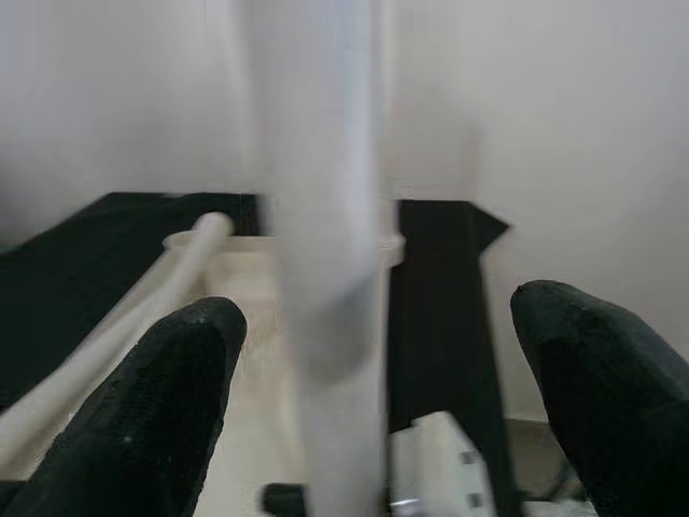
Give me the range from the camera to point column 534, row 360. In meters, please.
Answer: 0.089 m
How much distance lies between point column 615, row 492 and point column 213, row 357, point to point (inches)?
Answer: 2.8 in
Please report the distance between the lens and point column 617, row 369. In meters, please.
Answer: 0.067 m
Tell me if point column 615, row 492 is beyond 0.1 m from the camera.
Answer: no
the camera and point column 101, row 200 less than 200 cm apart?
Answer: yes
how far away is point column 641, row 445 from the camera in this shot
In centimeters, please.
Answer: 6.2 cm
